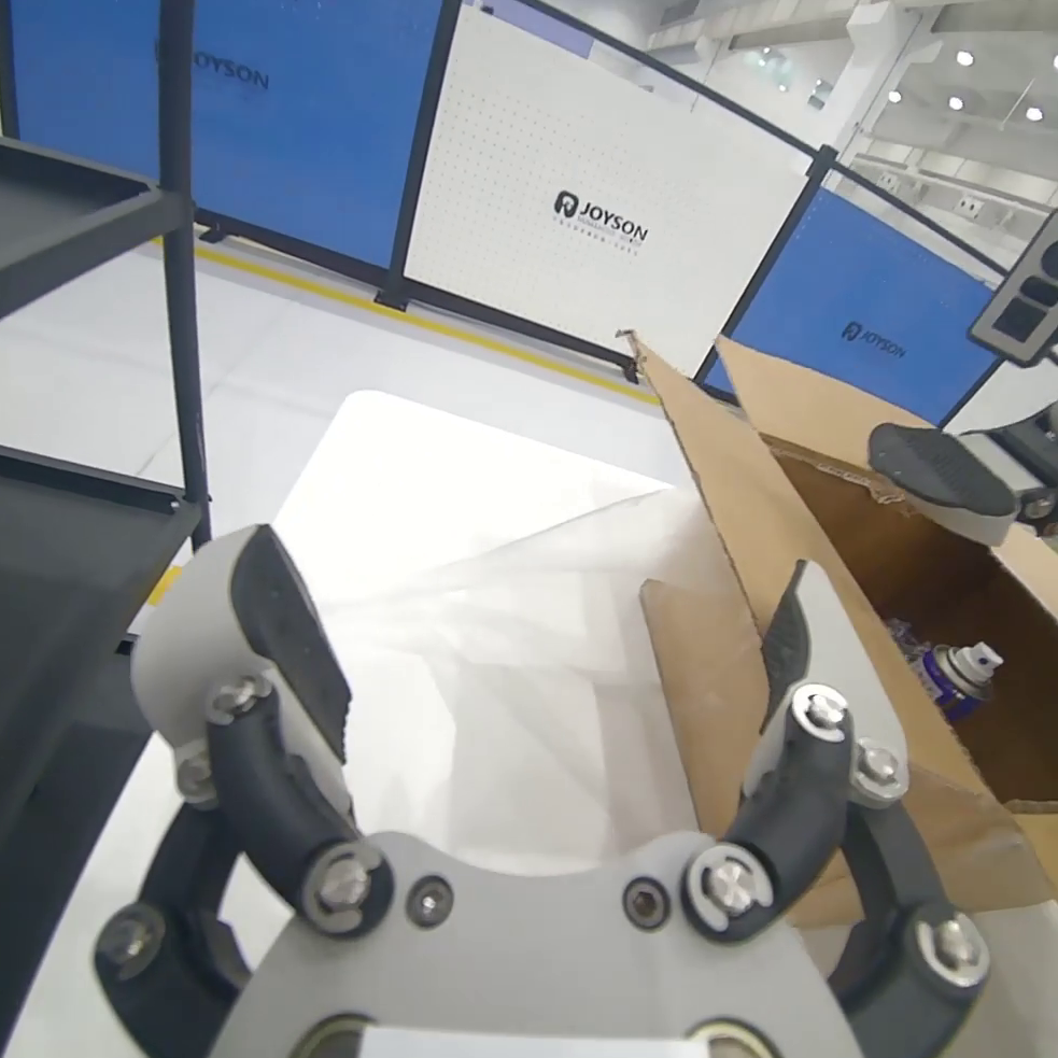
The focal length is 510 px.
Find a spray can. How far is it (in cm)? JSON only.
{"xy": [954, 676], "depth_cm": 31.8}
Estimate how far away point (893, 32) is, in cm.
324.5
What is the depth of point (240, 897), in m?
0.201
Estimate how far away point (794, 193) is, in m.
2.035
